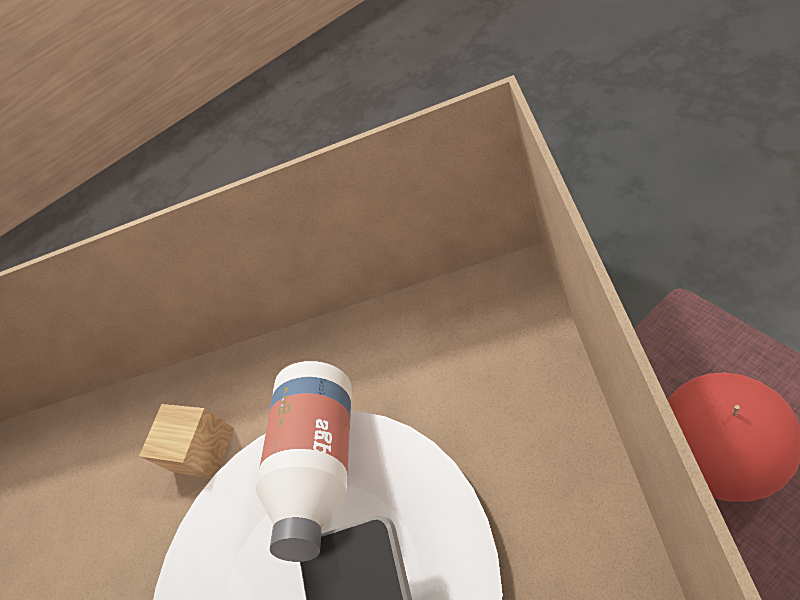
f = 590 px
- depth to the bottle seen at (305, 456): 36.6 cm
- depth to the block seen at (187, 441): 45.3 cm
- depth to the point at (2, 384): 54.5 cm
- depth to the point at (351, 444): 44.3 cm
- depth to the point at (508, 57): 65.3 cm
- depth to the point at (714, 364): 40.3 cm
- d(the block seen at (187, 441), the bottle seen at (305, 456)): 13.7 cm
